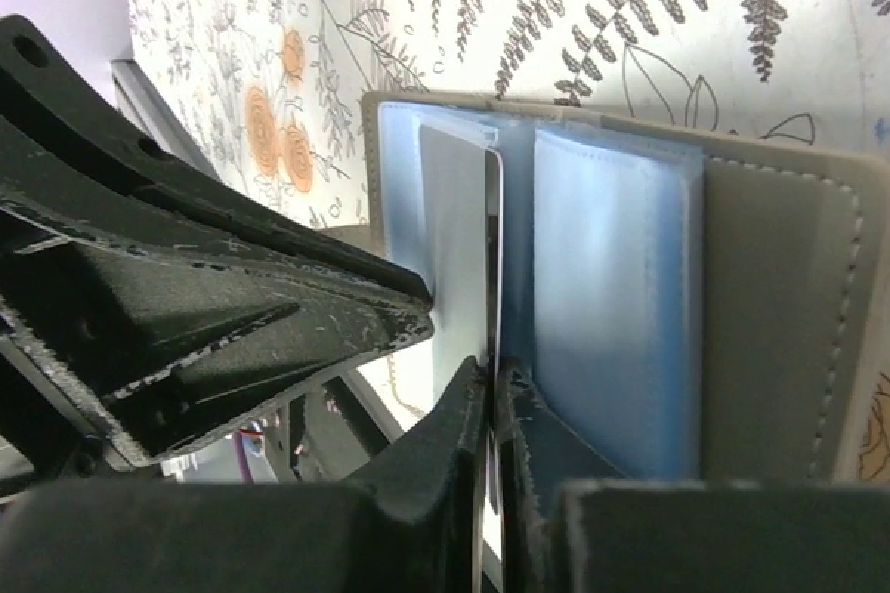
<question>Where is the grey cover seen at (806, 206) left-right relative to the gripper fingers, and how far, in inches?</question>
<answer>Right by 1.7 inches</answer>
